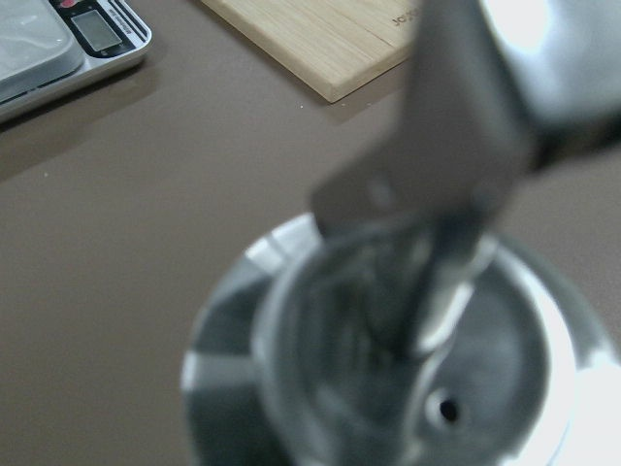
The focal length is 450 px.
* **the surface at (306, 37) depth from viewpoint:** 0.346 metres.
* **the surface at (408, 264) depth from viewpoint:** 0.141 metres.
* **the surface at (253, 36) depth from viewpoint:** 0.363 metres.
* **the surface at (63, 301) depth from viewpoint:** 0.248 metres.
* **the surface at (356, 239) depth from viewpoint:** 0.163 metres.
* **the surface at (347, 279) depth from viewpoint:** 0.162 metres.
